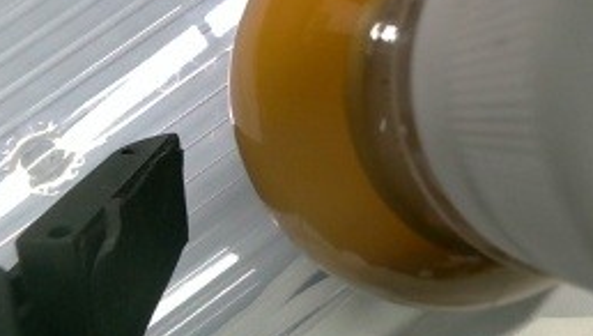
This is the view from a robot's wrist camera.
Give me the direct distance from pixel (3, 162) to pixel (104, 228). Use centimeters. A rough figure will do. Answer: 13
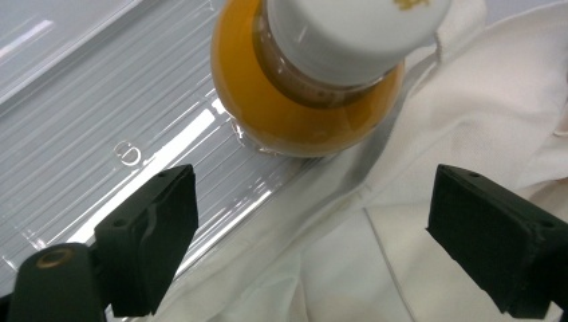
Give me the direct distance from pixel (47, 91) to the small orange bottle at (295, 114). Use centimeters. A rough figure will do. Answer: 19
